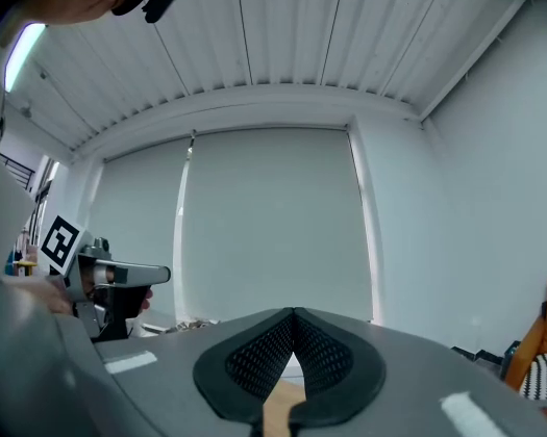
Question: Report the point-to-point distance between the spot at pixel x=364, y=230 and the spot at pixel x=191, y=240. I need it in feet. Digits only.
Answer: 5.1

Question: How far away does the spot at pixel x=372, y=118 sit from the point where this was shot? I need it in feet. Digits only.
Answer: 4.5

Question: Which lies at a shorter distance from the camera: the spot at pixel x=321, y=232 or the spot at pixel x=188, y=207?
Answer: spot at pixel x=321, y=232

